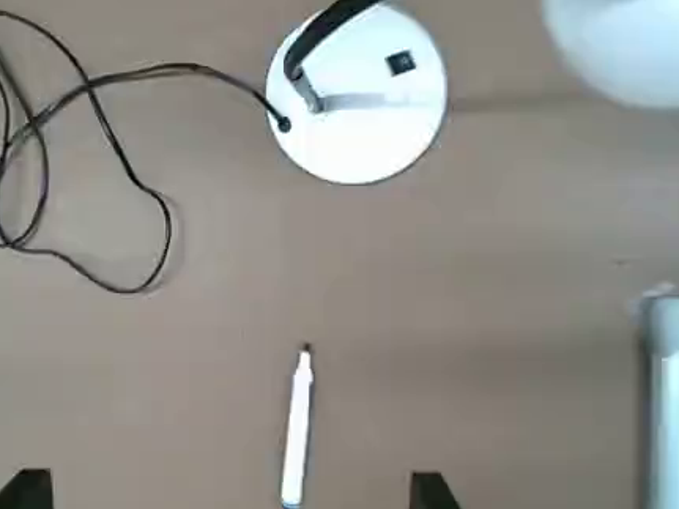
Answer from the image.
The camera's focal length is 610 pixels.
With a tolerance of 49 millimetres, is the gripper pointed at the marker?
Nope

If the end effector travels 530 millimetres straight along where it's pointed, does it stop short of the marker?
Nope

